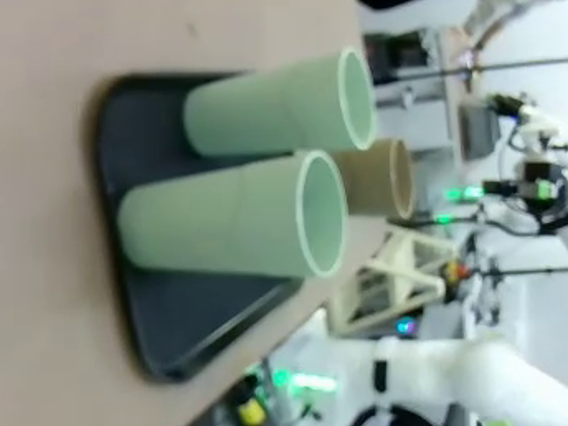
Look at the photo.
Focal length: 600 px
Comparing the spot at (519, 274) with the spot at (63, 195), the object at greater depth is the spot at (519, 274).
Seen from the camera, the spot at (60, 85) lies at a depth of 40.4 centimeters.
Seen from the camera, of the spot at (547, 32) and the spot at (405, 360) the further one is the spot at (547, 32).
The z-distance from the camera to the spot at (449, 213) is 220.5 centimeters.
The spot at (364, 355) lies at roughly 96.5 centimeters from the camera.
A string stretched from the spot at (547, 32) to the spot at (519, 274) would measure 160.0 centimeters.
